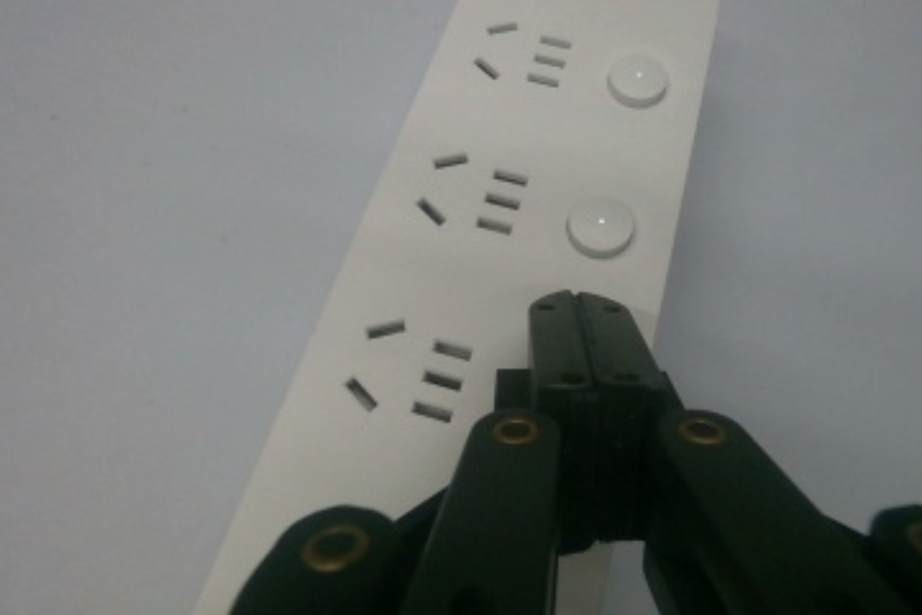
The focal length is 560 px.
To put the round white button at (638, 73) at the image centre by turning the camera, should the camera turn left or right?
Right
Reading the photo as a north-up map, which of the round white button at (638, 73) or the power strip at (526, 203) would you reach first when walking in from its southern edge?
The power strip
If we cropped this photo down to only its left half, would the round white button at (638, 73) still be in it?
No
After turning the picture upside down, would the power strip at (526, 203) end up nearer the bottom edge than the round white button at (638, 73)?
No
